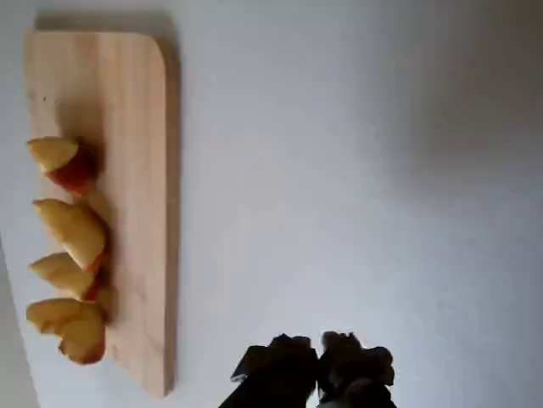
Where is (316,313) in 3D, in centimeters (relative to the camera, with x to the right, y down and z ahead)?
(3.2, 4.2, 13.9)

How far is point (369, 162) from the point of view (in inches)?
4.31

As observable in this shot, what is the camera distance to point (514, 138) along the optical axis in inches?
3.34

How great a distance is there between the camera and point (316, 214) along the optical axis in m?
0.127

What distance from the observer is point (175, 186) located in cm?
16.7

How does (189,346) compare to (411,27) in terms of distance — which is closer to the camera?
(411,27)

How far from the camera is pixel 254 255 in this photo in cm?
15.1

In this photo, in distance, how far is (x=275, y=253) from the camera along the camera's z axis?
0.144 metres

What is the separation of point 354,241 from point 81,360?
0.220m

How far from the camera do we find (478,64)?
0.280ft

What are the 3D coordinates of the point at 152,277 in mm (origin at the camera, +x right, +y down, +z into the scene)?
(-63, 35, 193)

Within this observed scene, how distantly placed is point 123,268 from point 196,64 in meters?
0.144

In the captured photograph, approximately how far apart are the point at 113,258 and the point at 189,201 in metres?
0.090

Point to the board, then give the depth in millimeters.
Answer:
(145,212), 179 millimeters

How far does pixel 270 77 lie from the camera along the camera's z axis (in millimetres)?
123

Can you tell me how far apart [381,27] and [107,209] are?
0.184 meters
